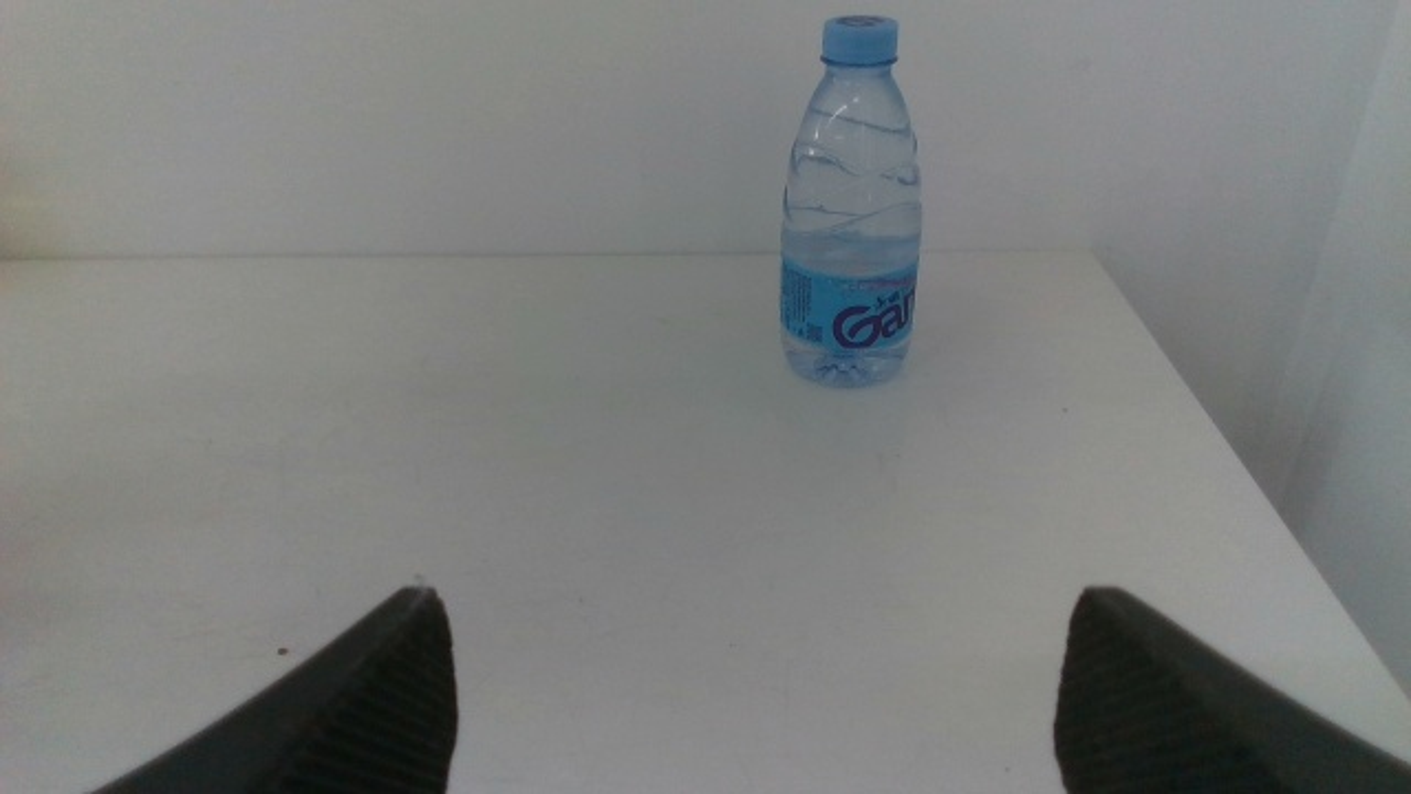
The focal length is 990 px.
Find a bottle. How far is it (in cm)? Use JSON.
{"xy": [849, 241], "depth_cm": 44.3}
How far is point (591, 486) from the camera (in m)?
0.419
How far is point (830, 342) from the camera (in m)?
0.460
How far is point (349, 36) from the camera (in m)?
0.563
